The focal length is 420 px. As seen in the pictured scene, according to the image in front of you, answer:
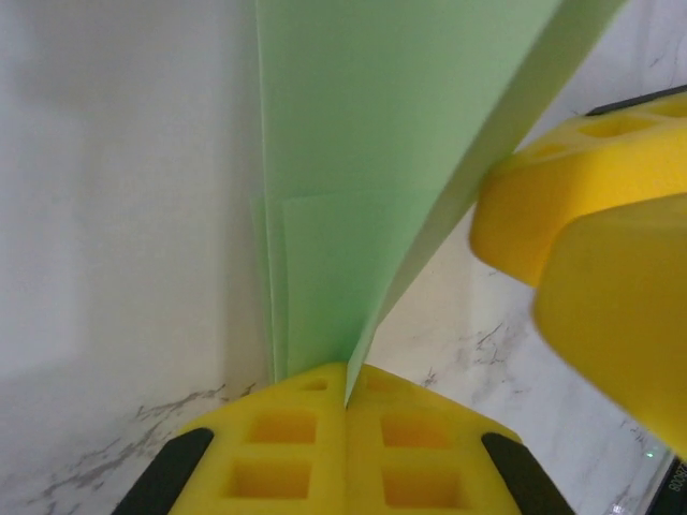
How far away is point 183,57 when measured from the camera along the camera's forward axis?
0.065m

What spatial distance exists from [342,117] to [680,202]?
5.6 centimetres

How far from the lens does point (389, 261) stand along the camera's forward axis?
93 mm

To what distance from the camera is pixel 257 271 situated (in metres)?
0.078

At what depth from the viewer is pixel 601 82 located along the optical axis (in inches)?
5.85

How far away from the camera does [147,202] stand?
0.065m

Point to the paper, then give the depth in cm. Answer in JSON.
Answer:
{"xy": [365, 161], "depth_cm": 8.5}

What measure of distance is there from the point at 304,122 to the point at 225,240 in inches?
1.02

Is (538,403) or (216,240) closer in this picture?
(216,240)

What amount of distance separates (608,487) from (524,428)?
114 millimetres

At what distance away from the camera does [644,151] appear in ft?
0.213

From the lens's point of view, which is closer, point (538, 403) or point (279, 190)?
point (279, 190)

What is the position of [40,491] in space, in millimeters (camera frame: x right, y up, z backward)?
(-45, -35, -62)

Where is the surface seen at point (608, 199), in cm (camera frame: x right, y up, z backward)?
(4.3, 0.9, -6.7)

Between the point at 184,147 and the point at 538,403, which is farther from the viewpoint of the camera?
the point at 538,403

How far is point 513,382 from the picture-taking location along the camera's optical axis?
5.58 inches

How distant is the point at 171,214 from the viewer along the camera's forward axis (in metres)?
0.067
